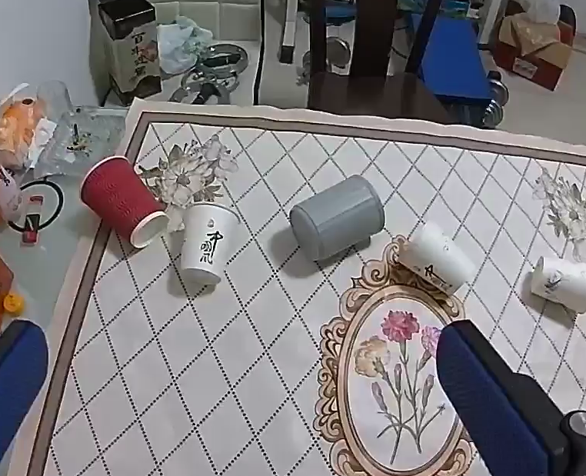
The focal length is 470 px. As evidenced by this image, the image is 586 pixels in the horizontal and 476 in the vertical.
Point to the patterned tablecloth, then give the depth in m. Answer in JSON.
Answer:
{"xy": [237, 394], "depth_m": 0.541}

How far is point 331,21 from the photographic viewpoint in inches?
89.43

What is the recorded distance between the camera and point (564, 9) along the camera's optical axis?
208.9 cm

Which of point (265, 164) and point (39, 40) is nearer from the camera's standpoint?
point (265, 164)

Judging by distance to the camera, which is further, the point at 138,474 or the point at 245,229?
the point at 245,229

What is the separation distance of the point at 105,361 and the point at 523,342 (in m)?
0.554

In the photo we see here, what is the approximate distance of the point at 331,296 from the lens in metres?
0.621

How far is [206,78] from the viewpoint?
1.303 meters

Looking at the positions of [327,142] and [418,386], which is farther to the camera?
[327,142]

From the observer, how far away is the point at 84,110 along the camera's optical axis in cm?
76.5

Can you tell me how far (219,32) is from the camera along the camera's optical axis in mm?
1414

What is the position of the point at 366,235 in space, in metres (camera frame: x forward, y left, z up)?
(0.629, -0.099, 0.002)

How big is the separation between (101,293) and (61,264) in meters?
0.085

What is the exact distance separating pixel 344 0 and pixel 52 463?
8.011 feet

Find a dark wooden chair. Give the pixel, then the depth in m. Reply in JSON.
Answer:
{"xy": [379, 10], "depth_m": 1.228}

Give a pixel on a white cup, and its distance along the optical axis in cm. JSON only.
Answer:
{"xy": [437, 257], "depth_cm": 59.2}

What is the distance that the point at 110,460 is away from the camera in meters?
0.479

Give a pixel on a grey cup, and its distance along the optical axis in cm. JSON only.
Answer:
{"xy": [337, 218], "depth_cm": 59.6}

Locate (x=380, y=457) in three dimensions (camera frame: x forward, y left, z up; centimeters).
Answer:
(50.8, -10.7, -25.8)

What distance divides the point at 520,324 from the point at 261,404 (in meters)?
0.369

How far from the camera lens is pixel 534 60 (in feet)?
6.667

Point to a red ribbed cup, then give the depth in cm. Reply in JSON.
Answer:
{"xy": [123, 200], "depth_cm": 59.9}
